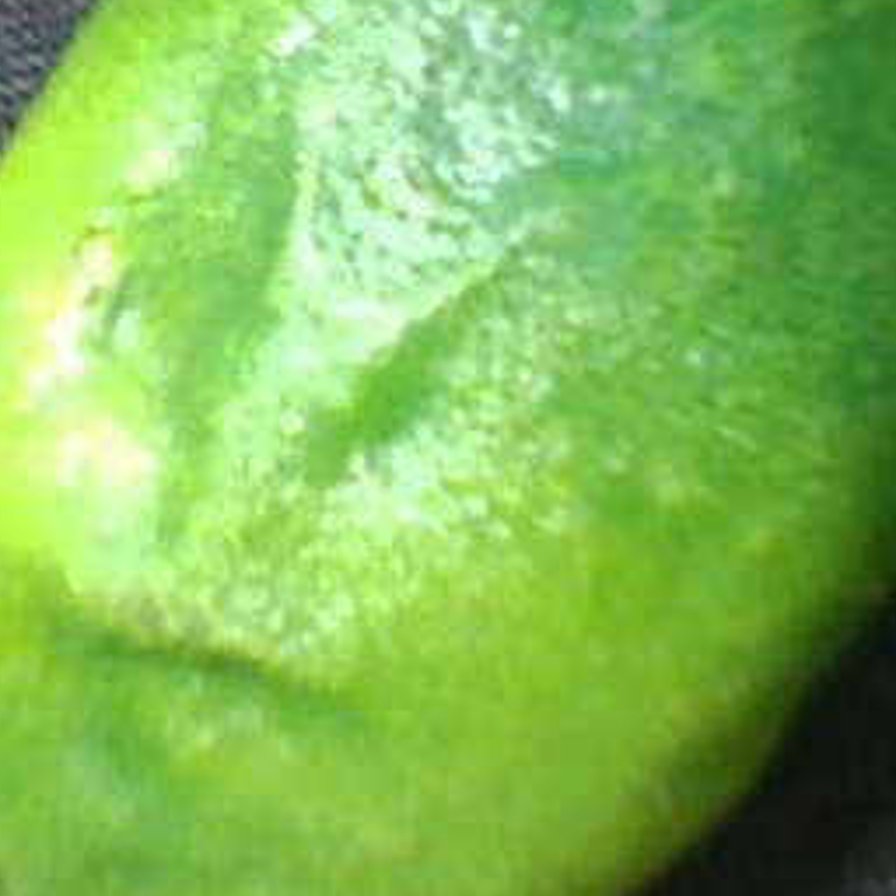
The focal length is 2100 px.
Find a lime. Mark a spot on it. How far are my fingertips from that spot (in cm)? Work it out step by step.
Where the fingertips would meet: pixel (410, 872), depth: about 12.0 cm
Lime: pixel (442, 372), depth: about 11.4 cm
Forward = object depth - fingertip depth = 11.4 - 12.0 = -0.6 cm
Right of the fingertips: about 0.2 cm
Down from the fingertips: about -2.8 cm
Distance = sqrt(forward^2 + right^2 + down^2) = sqrt((-0.6)^2 + 0.2^2 + (-2.8)^2) = 2.9 cm
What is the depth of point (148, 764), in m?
0.116
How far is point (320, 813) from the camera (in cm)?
11.5
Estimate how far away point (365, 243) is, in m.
0.115
